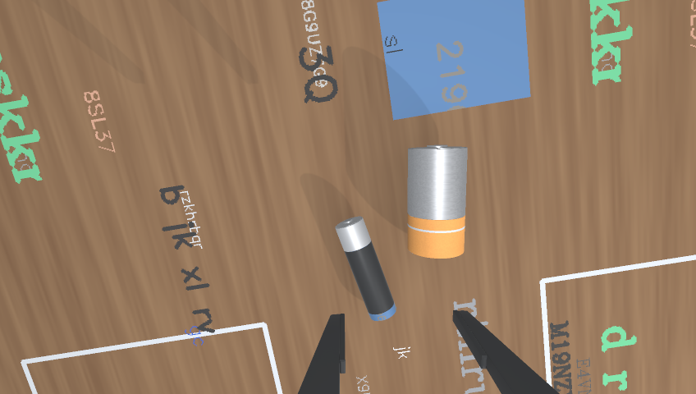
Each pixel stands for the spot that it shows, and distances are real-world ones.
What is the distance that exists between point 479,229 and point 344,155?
3.95 inches

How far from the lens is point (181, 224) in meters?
0.211

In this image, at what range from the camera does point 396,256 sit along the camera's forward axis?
21.6 centimetres

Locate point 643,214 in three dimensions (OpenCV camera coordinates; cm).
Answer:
(19.1, 1.1, 21.1)

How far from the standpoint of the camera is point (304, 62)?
194mm

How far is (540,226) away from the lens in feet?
0.697

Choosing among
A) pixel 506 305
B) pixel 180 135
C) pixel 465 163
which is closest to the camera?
pixel 465 163

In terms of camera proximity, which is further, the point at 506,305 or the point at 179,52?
the point at 506,305

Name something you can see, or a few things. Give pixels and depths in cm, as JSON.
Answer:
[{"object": "battery", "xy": [366, 268], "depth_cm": 19.8}]

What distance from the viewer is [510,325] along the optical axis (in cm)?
22.5

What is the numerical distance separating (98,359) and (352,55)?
0.877ft

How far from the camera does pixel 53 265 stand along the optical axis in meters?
0.216

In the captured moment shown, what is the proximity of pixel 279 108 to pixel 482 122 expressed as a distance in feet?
0.409

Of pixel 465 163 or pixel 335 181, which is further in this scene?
pixel 335 181

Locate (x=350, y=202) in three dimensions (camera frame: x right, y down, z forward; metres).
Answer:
(0.002, 0.003, 0.209)

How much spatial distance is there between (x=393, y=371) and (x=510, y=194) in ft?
0.477

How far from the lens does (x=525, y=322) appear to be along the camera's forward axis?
0.224 metres

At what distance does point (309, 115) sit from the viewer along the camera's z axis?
7.86 inches
